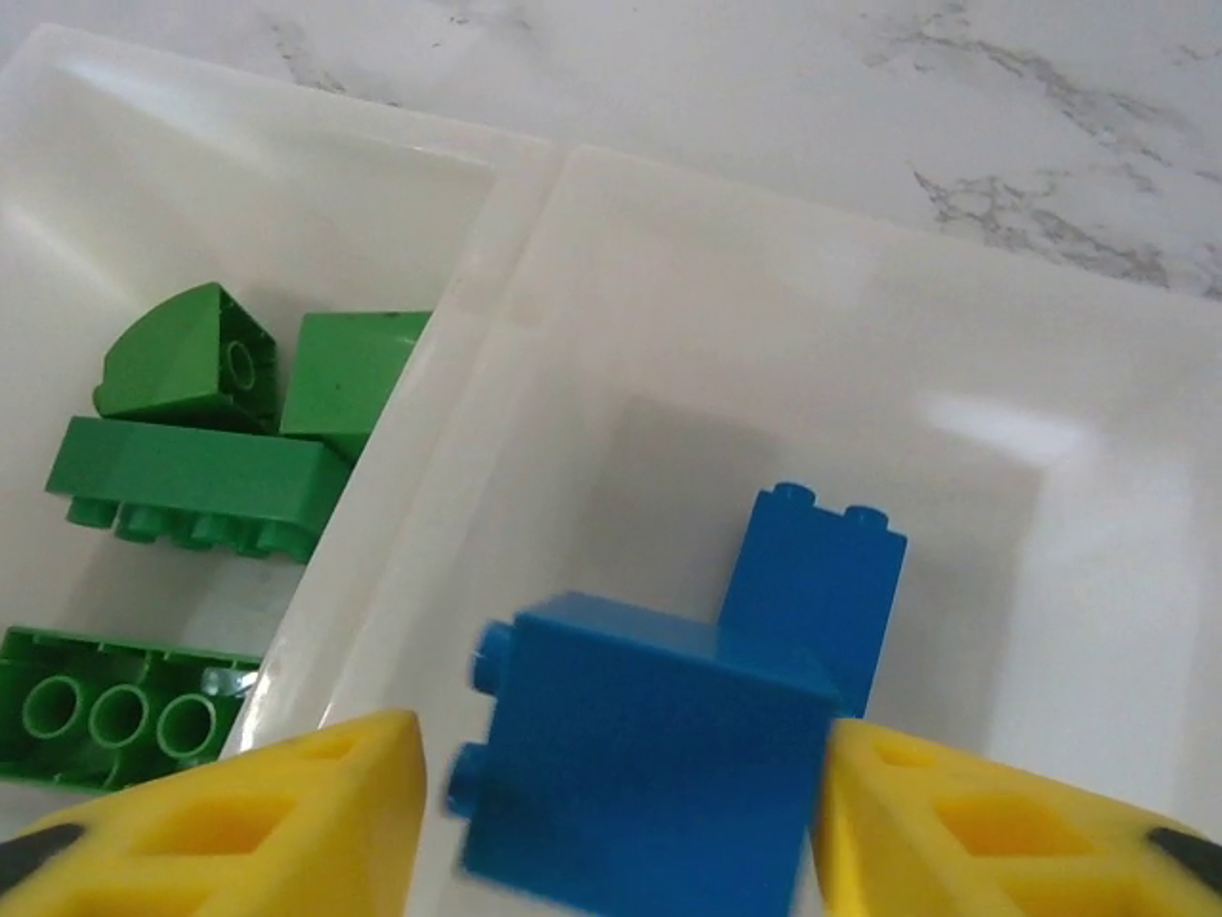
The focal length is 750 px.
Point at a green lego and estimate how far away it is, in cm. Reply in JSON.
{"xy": [193, 363], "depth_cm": 17.8}
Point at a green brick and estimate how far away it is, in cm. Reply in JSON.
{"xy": [350, 358], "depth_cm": 17.5}
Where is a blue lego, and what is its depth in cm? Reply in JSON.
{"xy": [642, 782], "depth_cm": 8.3}
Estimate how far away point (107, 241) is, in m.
0.173
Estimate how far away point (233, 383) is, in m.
0.183
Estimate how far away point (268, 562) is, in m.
0.192
